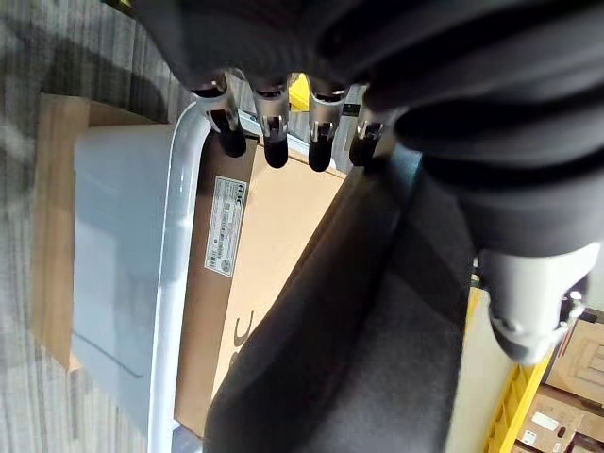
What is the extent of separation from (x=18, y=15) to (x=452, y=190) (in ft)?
2.51

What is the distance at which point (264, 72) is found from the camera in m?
0.08

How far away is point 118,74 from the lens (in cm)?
64.4

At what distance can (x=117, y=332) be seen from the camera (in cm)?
45.9

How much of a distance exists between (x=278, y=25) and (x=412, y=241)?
0.275 ft

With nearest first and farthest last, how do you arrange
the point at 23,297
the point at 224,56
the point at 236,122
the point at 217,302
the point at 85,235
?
the point at 224,56
the point at 236,122
the point at 217,302
the point at 85,235
the point at 23,297

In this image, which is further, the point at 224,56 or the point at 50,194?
the point at 50,194

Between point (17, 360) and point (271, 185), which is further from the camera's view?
point (17, 360)

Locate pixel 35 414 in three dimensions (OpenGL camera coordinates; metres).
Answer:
(-0.637, -0.403, -0.684)

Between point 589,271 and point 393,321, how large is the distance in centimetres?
8.2

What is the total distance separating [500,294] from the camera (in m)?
0.12

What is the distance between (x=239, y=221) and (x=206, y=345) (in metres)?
0.17

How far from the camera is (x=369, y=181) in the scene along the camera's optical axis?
0.471ft

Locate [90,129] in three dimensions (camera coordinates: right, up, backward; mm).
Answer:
(-348, 182, -474)

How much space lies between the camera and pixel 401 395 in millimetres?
87

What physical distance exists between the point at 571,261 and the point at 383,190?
2.80 inches

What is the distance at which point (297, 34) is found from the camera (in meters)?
0.07

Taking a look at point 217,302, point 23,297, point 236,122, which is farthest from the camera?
point 23,297

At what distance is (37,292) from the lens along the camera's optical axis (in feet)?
1.96

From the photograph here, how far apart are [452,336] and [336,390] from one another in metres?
0.04

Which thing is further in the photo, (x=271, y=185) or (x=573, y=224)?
(x=271, y=185)

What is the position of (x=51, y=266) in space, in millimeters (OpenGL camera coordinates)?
(-486, -45, -563)

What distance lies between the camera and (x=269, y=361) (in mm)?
98
